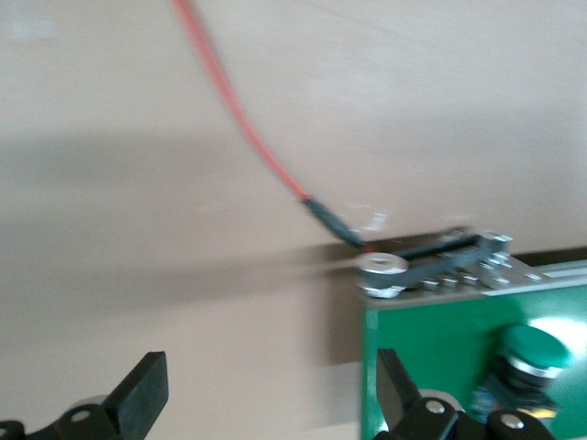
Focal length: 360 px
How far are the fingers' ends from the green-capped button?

19.0 centimetres

